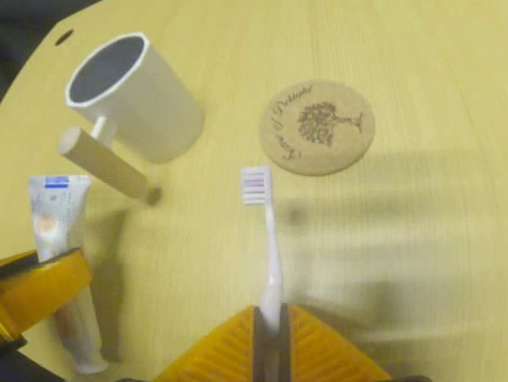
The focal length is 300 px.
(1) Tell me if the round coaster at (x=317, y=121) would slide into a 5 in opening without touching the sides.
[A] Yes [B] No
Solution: [A]
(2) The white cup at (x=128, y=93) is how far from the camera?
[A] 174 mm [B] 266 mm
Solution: [A]
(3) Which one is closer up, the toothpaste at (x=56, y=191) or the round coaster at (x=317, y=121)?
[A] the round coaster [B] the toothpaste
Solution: [B]
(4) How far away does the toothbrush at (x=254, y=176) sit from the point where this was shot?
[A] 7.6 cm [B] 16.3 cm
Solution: [B]
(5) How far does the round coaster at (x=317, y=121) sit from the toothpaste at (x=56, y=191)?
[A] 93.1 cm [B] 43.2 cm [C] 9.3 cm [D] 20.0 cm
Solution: [D]
